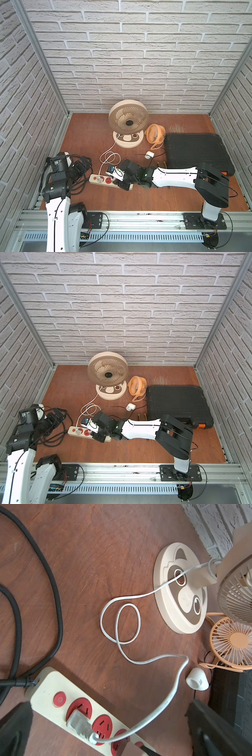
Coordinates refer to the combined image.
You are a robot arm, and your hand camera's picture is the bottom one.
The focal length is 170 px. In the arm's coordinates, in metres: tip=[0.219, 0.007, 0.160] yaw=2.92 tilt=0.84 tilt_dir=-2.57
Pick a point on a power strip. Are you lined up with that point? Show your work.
Power strip: at (44, 691)
Going straight down, the gripper lands at: (41, 664)
Gap right in the picture ≈ 0.000 m
Gap up in the picture ≈ -0.026 m
Picture right, in the arm's axes = (cos(yaw), sin(yaw)) = (cos(2.92), sin(2.92)) = (-0.976, 0.220)
Picture up, in the arm's axes = (-sin(yaw), cos(yaw)) = (-0.220, -0.976)
Move = gap right * picture right + gap up * picture up = 0.000 * (-0.976, 0.220) + (-0.026) * (-0.220, -0.976) = (0.006, 0.025) m
New position = tip + move = (0.219, 0.007) + (0.006, 0.025) = (0.225, 0.032) m
Length of the move = sqrt(0.006^2 + 0.025^2) = 0.026 m
Lined up (within 0.02 m)? 0.026 >= 0.02, so no
